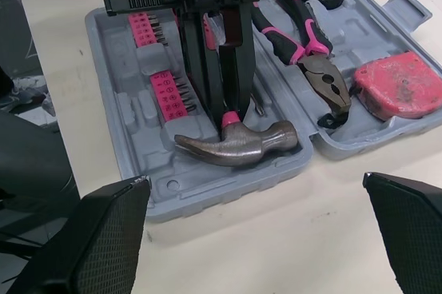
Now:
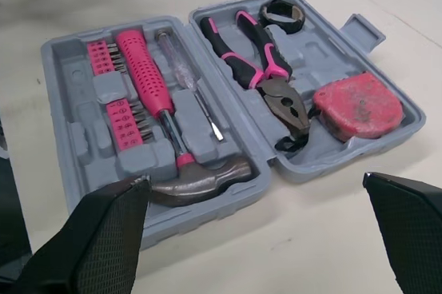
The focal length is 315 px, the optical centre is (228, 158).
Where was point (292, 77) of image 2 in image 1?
[332, 54]
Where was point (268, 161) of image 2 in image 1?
[310, 137]
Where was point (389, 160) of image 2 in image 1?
[428, 140]
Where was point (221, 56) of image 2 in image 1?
[261, 30]
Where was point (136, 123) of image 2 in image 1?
[180, 95]
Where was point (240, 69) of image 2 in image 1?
[281, 44]
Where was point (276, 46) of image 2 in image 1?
[317, 22]
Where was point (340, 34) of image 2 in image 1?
[382, 11]
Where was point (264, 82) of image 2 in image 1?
[304, 58]
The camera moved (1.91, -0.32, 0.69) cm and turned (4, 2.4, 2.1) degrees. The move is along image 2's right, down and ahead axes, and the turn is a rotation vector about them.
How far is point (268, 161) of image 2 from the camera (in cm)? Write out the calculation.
In image 1: (310, 137)
Lens distortion: small
With the camera's turn undone = (310, 137) rotated by (-4, -2.4, -2.1) degrees = (295, 156)
Disparity in x = 295 − 268 = 27 px
Pixels from centre = 295 − 228 = 67 px
Depth = (focal length × move right − pixels from centre × move ahead) / disparity = (315 × 1.91 − 67 × 0.69) / 27 = (601.65 − 46.23) / 27 = 555.42 / 27 = 20.6 cm
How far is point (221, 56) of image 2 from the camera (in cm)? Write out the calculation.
In image 1: (261, 30)
Lens distortion: small
With the camera's turn undone = (261, 30) rotated by (-4, -2.4, -2.1) degrees = (243, 54)
Disparity in x = 243 − 221 = 22 px
Pixels from centre = 243 − 228 = 15 px
Depth = (focal length × move right − pixels from centre × move ahead) / disparity = (315 × 1.91 − 15 × 0.69) / 22 = (601.65 − 10.35) / 22 = 591.3 / 22 = 26.9 cm
